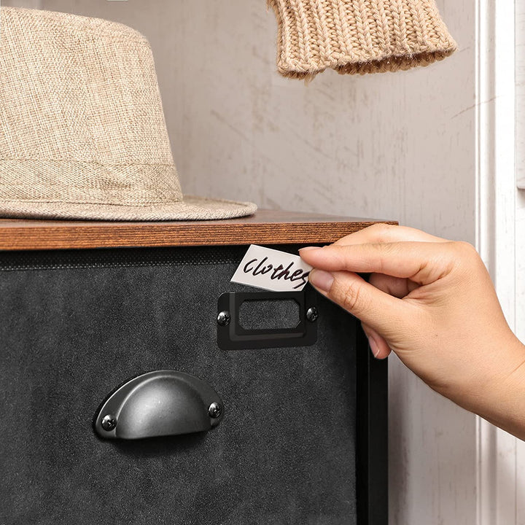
the metal cup pull handle at pixel (159, 407) distance from lens (cm) = 65.6
camera-to-white label card at pixel (272, 270) distance (cm) = 68.7
the point at (442, 317) camera range (cm) = 66.9
camera-to-point at (437, 257) distance (cm) = 66.1
measured depth of the point at (90, 273) (cm) = 64.5
the point at (231, 425) depth (from camera) (cm) = 69.1
